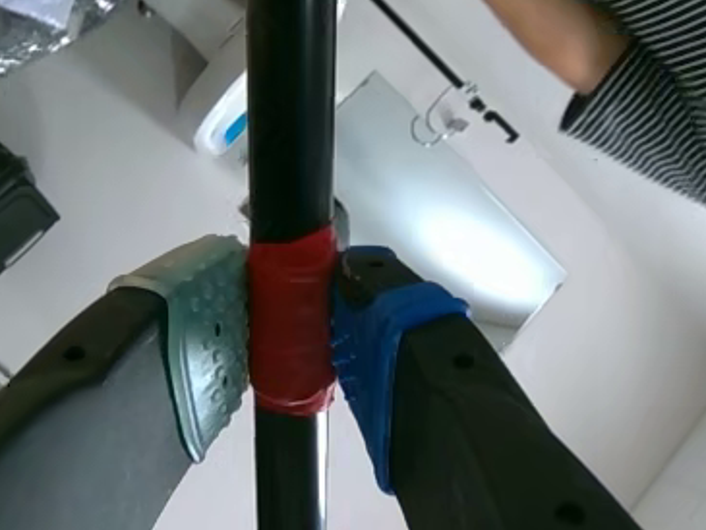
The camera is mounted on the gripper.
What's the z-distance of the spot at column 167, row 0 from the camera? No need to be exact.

203 centimeters

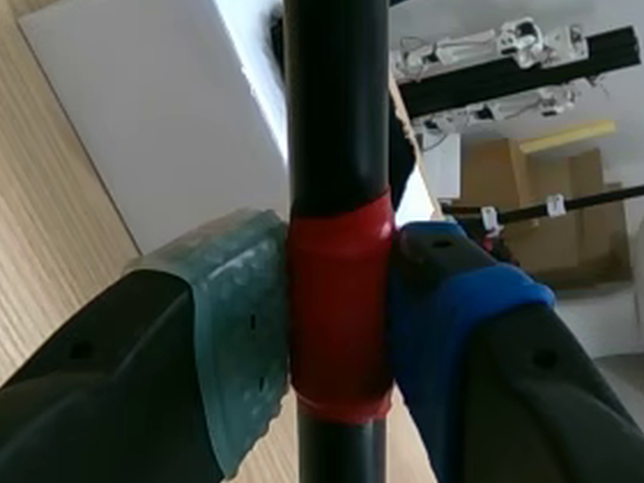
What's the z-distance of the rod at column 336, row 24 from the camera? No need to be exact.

10 centimeters

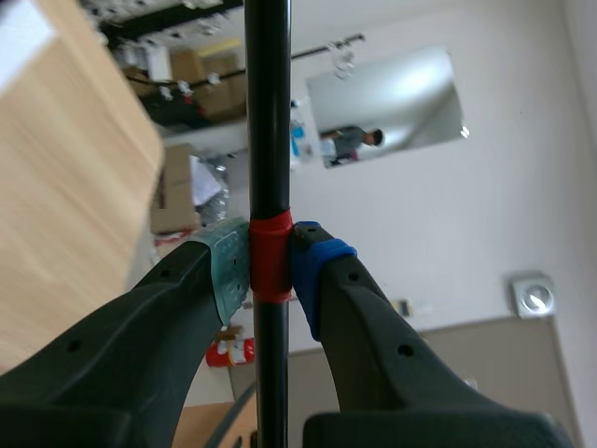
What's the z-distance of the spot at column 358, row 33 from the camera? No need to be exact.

236 centimeters

